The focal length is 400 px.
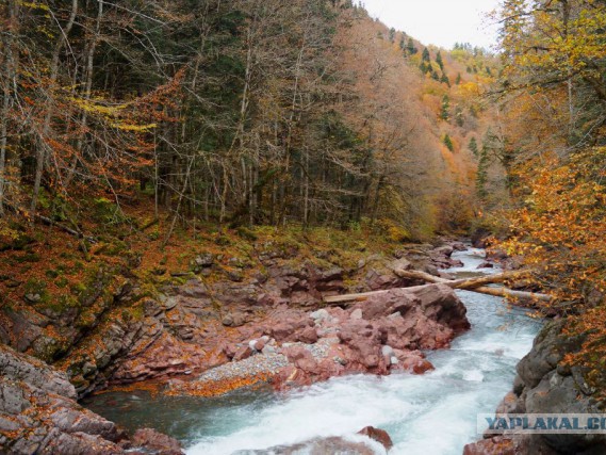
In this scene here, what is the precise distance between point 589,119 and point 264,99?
11017 mm

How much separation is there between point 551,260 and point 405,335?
7329mm

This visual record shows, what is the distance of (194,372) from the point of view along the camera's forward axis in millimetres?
10538

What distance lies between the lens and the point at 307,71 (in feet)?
59.6

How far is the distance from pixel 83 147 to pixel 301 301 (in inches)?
351

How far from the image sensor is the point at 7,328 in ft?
26.9

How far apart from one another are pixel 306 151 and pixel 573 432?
54.8 ft

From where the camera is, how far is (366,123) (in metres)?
21.9

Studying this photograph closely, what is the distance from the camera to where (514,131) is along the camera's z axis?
2284 cm

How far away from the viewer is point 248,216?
18335mm

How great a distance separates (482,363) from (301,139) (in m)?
12.1

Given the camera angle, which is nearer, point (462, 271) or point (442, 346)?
point (442, 346)

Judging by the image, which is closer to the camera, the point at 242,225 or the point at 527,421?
the point at 527,421

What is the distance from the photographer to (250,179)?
17295 millimetres

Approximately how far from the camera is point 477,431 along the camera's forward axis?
7918mm

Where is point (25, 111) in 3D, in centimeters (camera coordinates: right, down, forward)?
(-351, -147, 525)

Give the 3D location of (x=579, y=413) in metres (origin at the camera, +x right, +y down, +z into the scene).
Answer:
(3.84, 2.58, 5.46)

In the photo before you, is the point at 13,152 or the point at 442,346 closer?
the point at 13,152

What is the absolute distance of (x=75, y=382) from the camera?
8807 millimetres

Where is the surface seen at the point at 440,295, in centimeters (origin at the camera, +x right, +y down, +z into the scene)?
(504, 250, 1462)

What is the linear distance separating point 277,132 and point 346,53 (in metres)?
6.77

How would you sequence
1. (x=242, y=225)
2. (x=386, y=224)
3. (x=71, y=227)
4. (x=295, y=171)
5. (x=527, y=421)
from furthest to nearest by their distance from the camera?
(x=386, y=224), (x=295, y=171), (x=242, y=225), (x=71, y=227), (x=527, y=421)

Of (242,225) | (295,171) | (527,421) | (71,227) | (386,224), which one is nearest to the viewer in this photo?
(527,421)
